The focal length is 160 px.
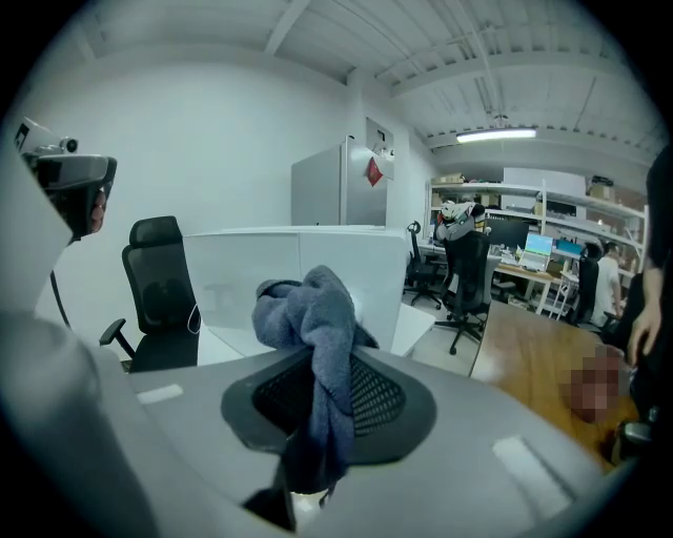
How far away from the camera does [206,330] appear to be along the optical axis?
1.158ft

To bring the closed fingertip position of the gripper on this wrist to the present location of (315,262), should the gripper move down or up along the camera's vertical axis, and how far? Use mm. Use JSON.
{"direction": "up", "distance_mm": 57}

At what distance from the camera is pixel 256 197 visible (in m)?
1.07

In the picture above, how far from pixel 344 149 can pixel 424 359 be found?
64.12 inches

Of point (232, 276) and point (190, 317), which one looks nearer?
point (232, 276)

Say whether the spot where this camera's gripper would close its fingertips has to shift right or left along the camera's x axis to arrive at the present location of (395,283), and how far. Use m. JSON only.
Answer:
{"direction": "right", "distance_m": 0.054}

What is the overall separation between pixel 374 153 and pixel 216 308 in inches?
45.62

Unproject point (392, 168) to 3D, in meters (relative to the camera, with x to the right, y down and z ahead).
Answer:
(0.637, -1.088, 1.542)

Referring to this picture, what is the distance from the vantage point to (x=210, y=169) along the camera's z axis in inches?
32.32

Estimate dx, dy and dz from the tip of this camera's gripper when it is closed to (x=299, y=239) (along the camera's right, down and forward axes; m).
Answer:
(-0.027, -0.078, 0.038)

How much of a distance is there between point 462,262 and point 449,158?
2.84 m

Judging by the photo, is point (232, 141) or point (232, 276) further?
point (232, 141)

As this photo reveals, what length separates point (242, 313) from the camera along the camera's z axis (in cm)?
23.8

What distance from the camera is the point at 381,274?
121 mm

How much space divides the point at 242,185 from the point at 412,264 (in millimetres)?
2106

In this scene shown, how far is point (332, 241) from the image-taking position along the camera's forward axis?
0.13 metres

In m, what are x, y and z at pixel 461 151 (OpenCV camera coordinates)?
(2.471, -2.256, 2.208)

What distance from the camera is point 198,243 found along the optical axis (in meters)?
0.25

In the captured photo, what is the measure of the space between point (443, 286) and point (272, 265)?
5.548 ft

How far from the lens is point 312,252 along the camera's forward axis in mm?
142

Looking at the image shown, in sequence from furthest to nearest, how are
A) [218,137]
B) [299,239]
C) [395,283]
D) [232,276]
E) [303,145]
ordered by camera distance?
[303,145] → [218,137] → [232,276] → [299,239] → [395,283]

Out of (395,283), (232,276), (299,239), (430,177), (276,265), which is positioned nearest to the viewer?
(395,283)

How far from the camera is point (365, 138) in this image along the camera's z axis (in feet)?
4.13

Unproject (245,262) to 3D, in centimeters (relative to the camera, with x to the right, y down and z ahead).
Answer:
(-11.8, -0.5, 19.2)

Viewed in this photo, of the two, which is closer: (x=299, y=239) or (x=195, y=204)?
(x=299, y=239)

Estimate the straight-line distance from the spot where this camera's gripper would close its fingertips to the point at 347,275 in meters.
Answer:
0.06

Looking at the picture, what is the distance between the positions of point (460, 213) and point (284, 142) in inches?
57.68
